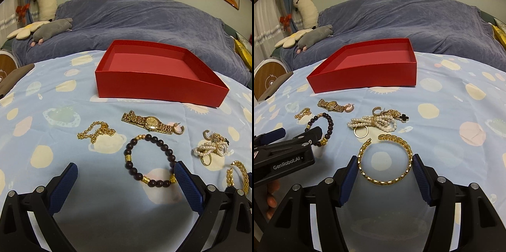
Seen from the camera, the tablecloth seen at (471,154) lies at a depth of 11.8 cm.
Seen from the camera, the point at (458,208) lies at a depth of 8.3 cm.
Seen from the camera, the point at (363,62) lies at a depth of 32.2 cm.
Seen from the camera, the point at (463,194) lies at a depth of 5.6 cm.
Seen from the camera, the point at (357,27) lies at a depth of 90.3 cm.
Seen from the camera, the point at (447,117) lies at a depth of 16.2 cm.
